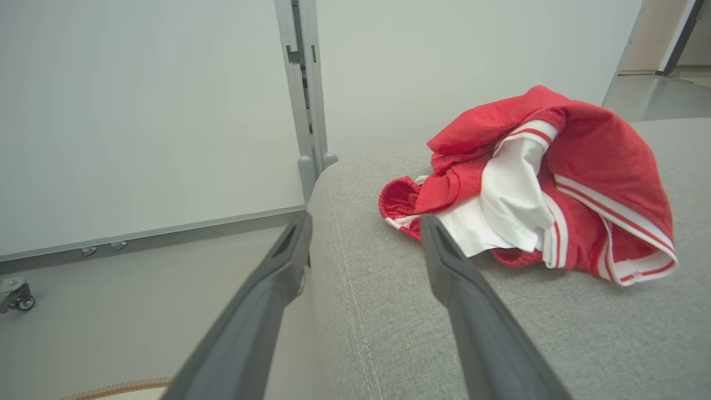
Operator: the depth at the seat at x=592, y=337? Tell me briefly.
Robot: Estimated at 186 mm.
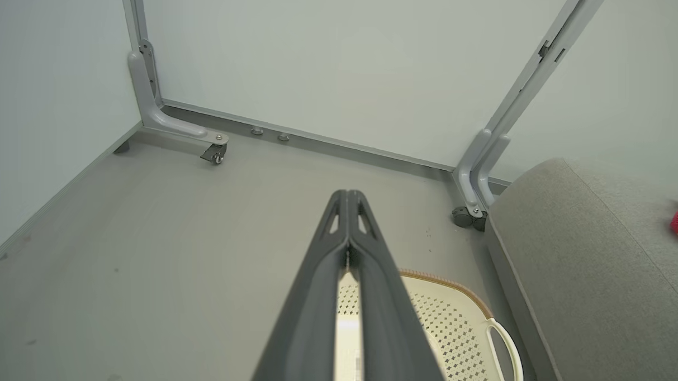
Operator: the depth at pixel x=274, y=163? Tell me briefly.
Robot: Estimated at 810 mm.
